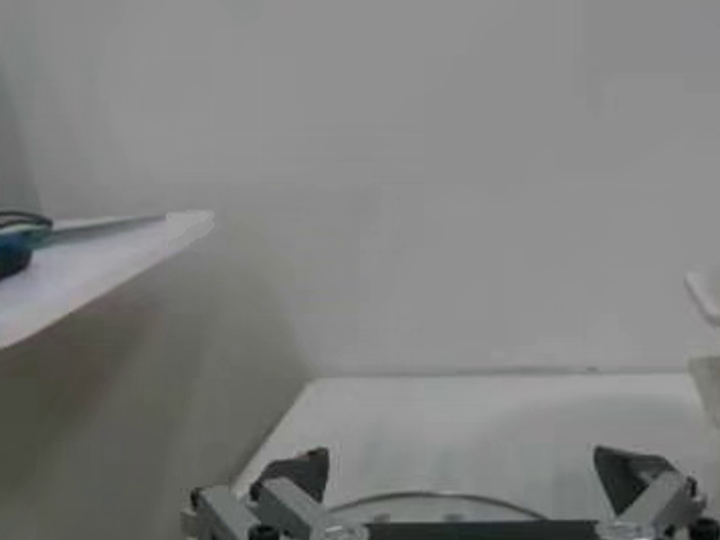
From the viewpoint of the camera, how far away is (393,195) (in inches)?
27.91

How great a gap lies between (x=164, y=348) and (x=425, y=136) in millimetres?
406

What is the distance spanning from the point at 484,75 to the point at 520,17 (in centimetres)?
6.3

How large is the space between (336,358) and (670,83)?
0.458 metres

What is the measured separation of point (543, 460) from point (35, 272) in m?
0.423

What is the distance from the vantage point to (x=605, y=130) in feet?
2.095

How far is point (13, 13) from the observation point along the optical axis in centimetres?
75.2

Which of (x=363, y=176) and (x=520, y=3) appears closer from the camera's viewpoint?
(x=520, y=3)

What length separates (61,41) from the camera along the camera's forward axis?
0.747 metres

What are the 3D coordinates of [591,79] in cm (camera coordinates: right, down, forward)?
(22.4, -18.3, 62.9)

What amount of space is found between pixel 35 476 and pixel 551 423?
704mm

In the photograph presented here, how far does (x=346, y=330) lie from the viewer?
765 mm

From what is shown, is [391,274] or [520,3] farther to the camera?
[391,274]

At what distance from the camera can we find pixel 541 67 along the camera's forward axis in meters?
0.638

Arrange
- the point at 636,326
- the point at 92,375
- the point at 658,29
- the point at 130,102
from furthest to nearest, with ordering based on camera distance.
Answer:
1. the point at 92,375
2. the point at 130,102
3. the point at 636,326
4. the point at 658,29

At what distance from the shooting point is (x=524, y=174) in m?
0.670

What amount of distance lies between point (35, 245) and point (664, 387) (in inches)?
23.63

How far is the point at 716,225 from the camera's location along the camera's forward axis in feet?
2.087

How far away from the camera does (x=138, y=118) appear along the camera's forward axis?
0.751 meters

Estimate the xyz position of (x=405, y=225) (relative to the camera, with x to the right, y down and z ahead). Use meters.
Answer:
(0.050, -0.047, 0.714)

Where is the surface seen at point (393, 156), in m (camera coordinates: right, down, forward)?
(0.036, -0.117, 0.697)

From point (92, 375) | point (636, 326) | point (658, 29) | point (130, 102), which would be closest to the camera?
point (658, 29)
